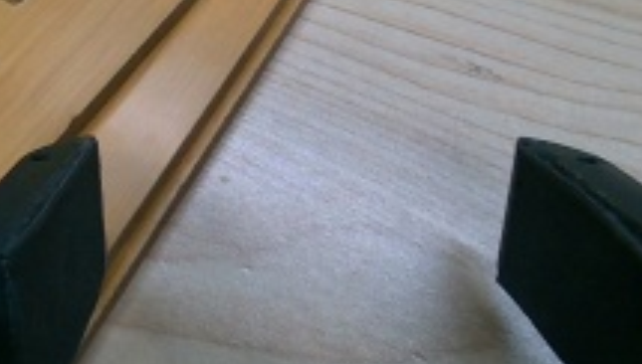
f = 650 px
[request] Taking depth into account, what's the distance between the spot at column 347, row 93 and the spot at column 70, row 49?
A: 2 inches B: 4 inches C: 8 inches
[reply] A
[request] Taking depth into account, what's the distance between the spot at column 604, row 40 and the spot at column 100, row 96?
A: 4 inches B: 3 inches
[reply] A
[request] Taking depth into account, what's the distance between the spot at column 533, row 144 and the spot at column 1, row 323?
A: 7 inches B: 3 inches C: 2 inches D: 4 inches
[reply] B
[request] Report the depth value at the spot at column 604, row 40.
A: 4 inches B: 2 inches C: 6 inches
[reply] C
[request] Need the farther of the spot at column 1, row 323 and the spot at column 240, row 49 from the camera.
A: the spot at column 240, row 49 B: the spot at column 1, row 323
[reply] A
